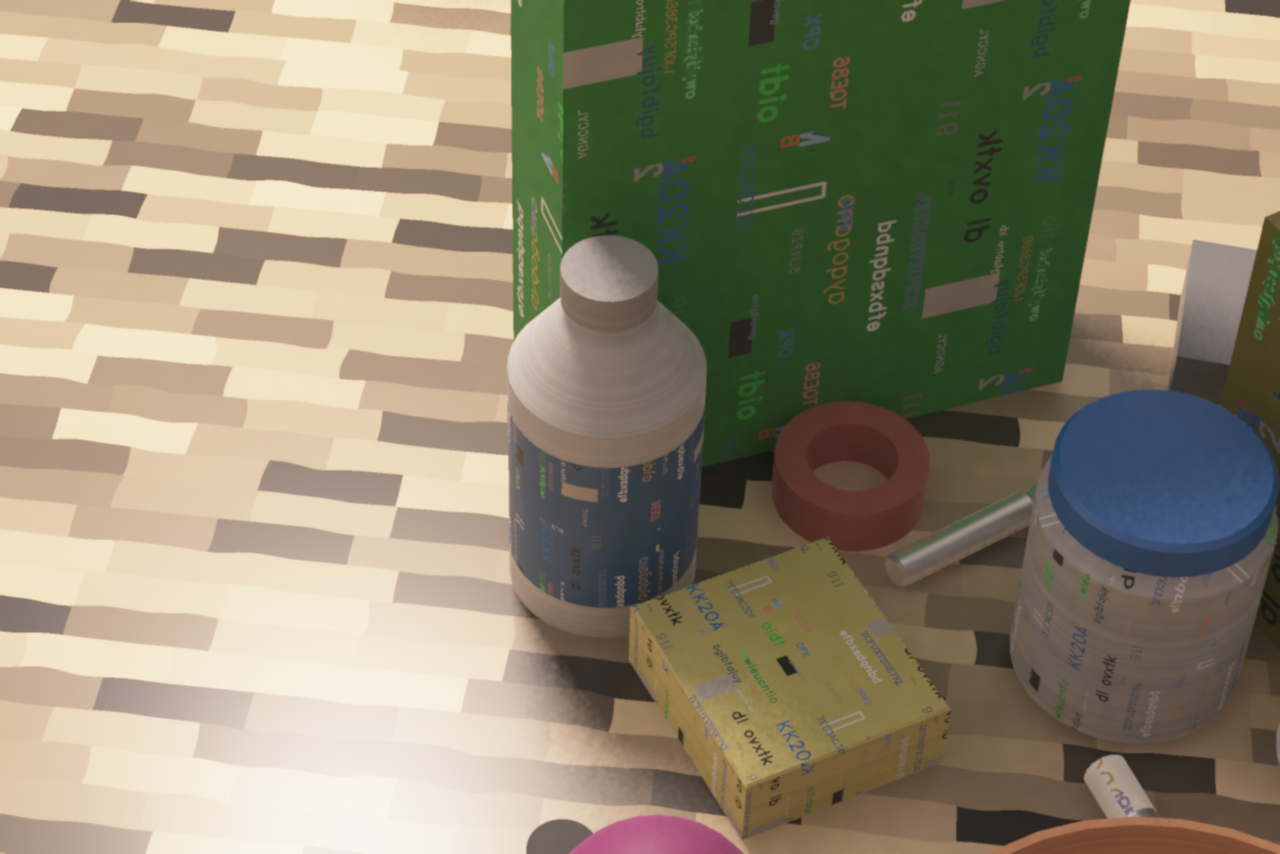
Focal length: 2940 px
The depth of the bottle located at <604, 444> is 912 mm.
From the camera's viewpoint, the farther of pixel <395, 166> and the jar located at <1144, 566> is pixel <395, 166>.
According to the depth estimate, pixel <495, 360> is 1069 mm from the camera.
